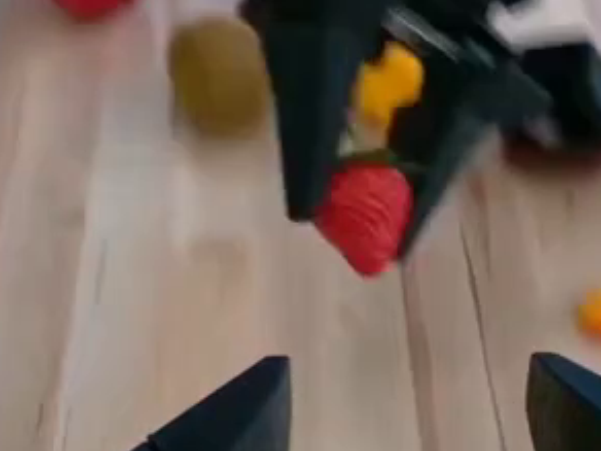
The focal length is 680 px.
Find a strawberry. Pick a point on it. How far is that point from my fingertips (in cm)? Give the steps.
Where the fingertips would meet: at (426, 391), depth ≈ 10.9 cm
Strawberry: at (361, 221), depth ≈ 20.0 cm
Ahead = object depth − fingertip depth = 20.0 − 10.9 = 9.1 cm
Right of the fingertips ≈ -1.1 cm
Down from the fingertips ≈ -3.5 cm
Total distance = √(ahead² + right² + down²) = √(9.1² + (-1.1)² + (-3.5)²) = 9.8 cm
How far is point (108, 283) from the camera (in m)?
0.353
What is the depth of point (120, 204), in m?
0.377
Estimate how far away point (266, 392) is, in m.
0.091
